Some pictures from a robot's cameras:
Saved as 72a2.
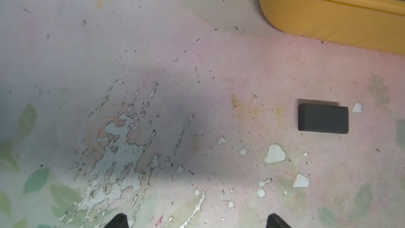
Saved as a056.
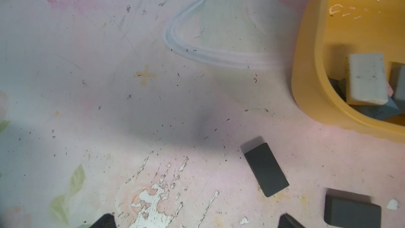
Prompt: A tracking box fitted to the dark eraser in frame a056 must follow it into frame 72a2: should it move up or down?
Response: up

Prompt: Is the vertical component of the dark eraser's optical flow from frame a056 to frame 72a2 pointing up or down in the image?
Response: up

